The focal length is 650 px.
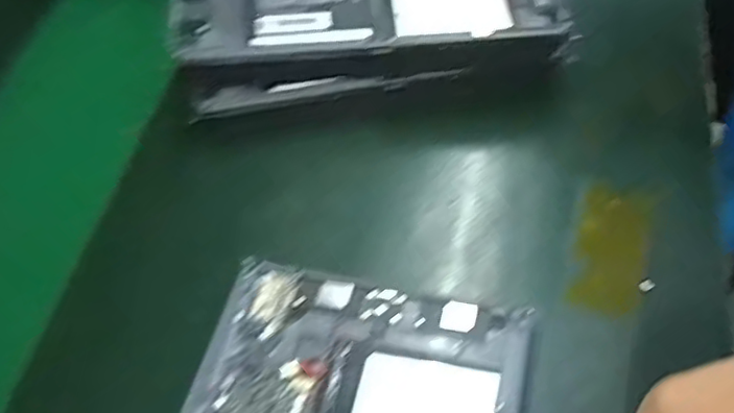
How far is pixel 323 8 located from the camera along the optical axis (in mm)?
456

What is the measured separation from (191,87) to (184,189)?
0.067 m

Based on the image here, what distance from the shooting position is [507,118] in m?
0.444

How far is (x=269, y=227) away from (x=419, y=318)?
0.425 feet

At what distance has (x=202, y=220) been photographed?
44.0 centimetres

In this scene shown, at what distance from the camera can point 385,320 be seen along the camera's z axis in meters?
0.365

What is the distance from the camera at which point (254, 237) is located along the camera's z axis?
0.441m

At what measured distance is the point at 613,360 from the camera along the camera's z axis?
356 mm

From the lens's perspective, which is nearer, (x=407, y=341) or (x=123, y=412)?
(x=407, y=341)

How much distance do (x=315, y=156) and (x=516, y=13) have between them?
168mm

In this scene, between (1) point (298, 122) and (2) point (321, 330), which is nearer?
(2) point (321, 330)

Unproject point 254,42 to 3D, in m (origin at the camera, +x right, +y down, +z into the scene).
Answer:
(-0.067, -0.103, 0.443)

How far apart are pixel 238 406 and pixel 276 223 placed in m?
0.132

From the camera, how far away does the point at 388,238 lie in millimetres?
448

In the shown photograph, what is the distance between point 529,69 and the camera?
43.4 centimetres

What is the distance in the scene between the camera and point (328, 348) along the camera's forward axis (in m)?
0.362

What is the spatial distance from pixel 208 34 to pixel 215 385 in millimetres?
222

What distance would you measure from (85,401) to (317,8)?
0.914ft

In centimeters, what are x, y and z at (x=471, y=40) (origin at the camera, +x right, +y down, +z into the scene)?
(7.0, -10.9, 42.6)

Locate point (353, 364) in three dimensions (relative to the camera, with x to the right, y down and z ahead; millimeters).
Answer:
(-6, 86, 355)

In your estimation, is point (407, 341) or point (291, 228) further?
point (291, 228)
